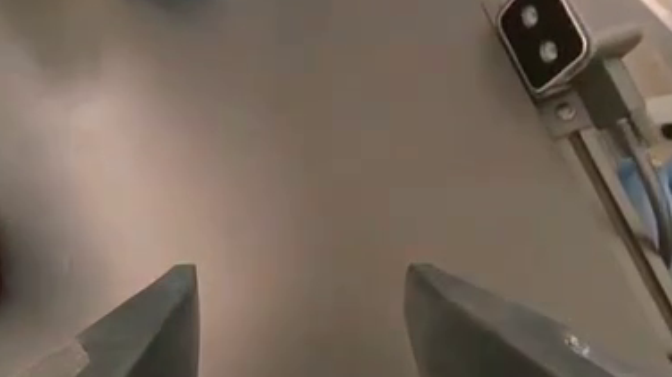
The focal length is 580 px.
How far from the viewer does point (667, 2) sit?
1.070 meters

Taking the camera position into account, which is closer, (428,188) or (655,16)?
(428,188)

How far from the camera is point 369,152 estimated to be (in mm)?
273

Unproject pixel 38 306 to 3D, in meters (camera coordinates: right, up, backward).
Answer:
(-0.132, -0.052, -0.240)

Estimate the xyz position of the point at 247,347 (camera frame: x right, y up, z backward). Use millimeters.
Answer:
(-38, -68, -245)

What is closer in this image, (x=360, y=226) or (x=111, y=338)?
(x=111, y=338)

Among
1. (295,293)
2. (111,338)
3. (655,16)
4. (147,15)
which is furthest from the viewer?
(655,16)

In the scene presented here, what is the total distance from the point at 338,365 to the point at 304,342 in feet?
0.056

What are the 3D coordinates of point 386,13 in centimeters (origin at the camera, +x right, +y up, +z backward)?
(2.4, 8.6, -29.2)

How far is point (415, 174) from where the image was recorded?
27.2 cm

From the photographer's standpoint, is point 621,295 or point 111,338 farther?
point 621,295

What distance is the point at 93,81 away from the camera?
10.62 inches

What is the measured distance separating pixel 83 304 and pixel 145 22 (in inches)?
5.56

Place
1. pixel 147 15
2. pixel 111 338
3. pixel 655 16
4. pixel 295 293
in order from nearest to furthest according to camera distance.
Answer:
pixel 111 338 < pixel 295 293 < pixel 147 15 < pixel 655 16

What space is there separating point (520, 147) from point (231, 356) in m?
0.161

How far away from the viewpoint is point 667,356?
0.260 m

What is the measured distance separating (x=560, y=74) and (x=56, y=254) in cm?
23.4

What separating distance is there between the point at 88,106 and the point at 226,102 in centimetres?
6.7

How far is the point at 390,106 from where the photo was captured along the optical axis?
0.280m

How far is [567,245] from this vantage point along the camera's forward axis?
26.9 centimetres

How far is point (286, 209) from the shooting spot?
0.262m

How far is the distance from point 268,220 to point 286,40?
9.1cm

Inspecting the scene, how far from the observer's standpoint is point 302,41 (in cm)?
28.5
